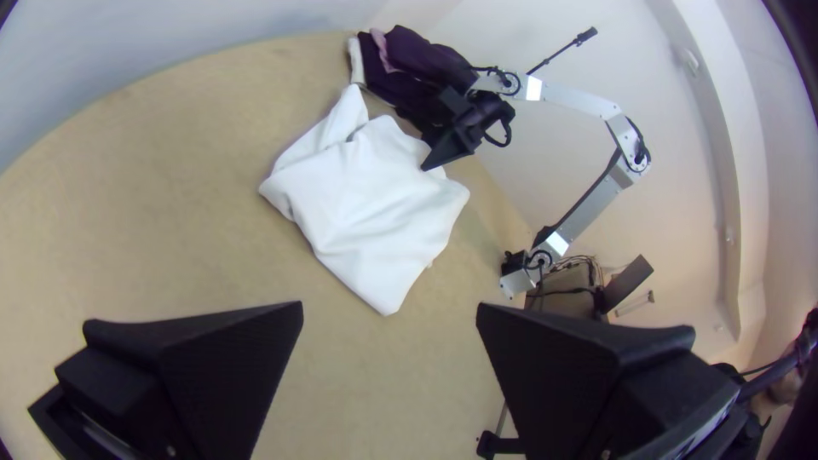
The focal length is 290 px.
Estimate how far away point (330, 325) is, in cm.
30.8
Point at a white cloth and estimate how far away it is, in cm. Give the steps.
Location: (373, 208)
Edges: (302, 138), (433, 258)
Size in pixels = sqrt((433 - 302)^2 + (258 - 138)^2) = 178 px
True size: about 24.2 cm
Distance from the camera = focal length * true size / size in pixels = 290 * 24.2 / 178 = 39.4 cm
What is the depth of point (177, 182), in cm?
25.3
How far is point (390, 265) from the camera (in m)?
0.36
